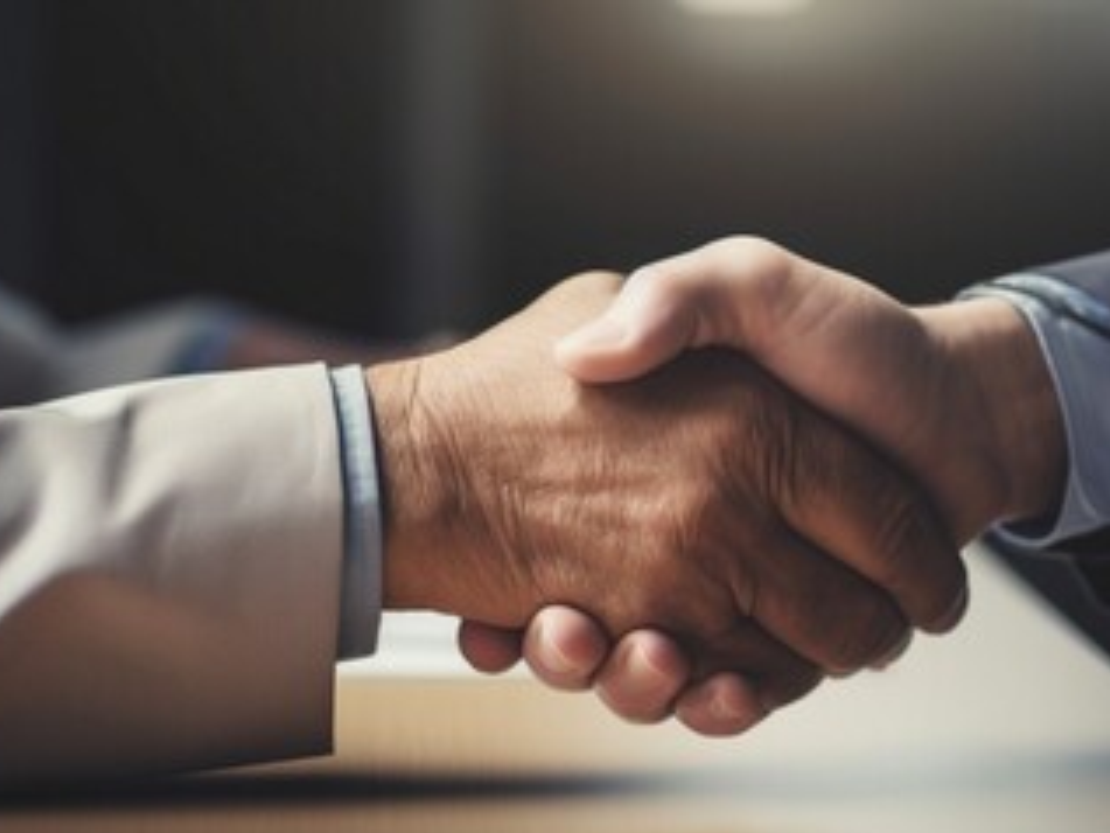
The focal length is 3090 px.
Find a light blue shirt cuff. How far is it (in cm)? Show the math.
Pixel: (358, 519)
Edge pixels: (355, 365), (362, 656)
Size in the image = √((362 - 355)² + (656 - 365)²) = 291 px
True size ≈ 8.6 cm
Depth = focal length · true size / size in the image = 3090 · 8.6 / 291 = 91.3 cm
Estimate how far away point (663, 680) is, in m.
0.97
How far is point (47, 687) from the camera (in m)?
0.88
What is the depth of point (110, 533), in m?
0.88
